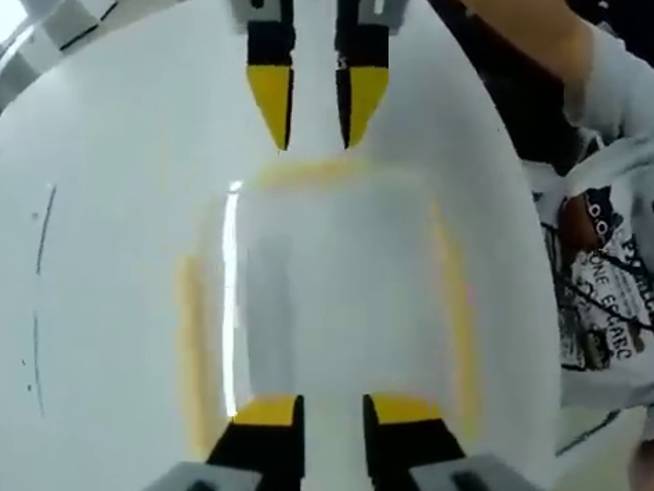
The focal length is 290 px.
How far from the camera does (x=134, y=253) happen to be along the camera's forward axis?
0.743 ft

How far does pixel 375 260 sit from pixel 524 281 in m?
0.137

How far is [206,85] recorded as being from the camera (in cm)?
28.6

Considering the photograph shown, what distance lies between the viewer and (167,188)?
24.4cm

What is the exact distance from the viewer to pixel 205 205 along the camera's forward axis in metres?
0.237

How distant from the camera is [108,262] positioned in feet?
0.739

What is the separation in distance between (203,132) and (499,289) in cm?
31.2

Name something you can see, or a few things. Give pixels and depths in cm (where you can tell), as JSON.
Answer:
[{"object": "grey printed sweatshirt", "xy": [635, 303]}, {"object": "clear storage box", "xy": [329, 298]}, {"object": "white table", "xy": [86, 345], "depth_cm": 20.1}]

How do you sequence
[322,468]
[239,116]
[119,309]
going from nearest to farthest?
[322,468], [119,309], [239,116]

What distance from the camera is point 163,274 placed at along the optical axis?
22.0 cm

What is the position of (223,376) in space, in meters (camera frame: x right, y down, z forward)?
(-0.079, 0.099, 0.195)

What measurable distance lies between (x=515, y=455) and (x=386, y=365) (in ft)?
0.518

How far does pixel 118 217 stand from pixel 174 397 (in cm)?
18.1

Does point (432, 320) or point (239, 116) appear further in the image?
point (239, 116)

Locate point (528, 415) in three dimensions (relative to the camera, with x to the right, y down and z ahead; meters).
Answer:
(0.176, 0.145, 0.175)

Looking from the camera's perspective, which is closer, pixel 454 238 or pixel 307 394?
pixel 307 394

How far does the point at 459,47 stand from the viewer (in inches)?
12.01

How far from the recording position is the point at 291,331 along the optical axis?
0.205 m
